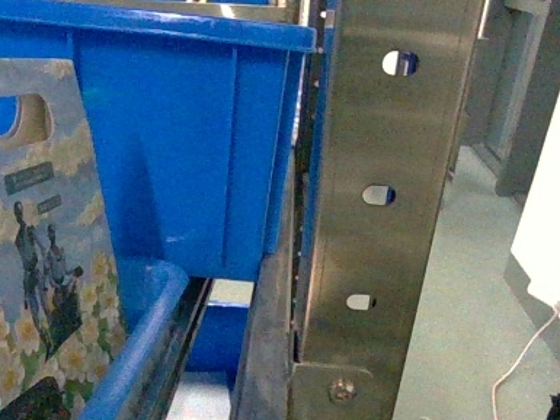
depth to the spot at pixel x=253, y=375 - 0.264 metres
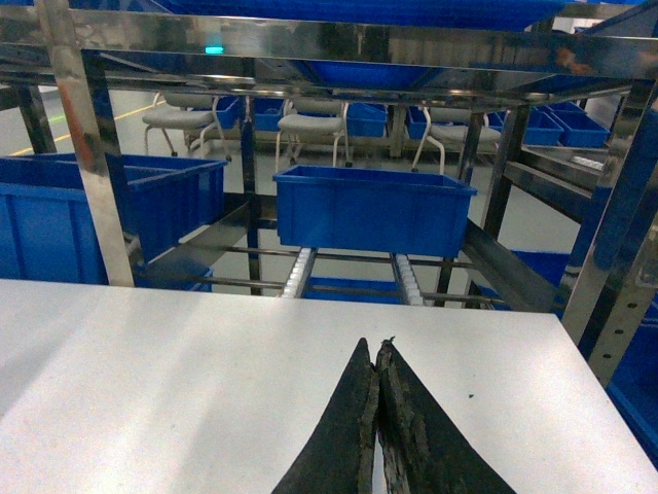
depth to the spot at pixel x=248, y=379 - 0.454 metres
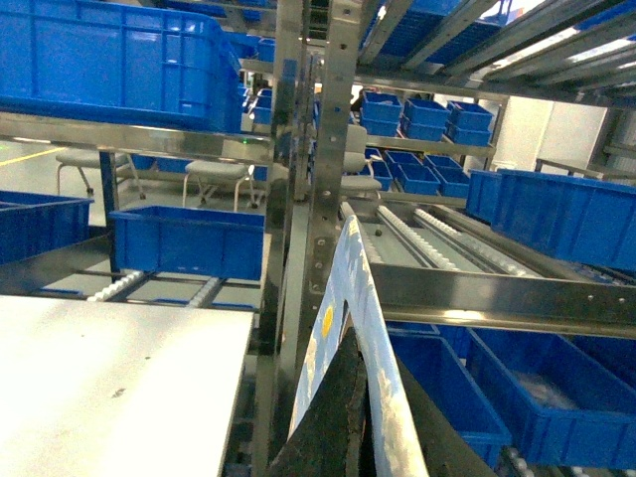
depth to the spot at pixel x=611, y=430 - 0.984 metres
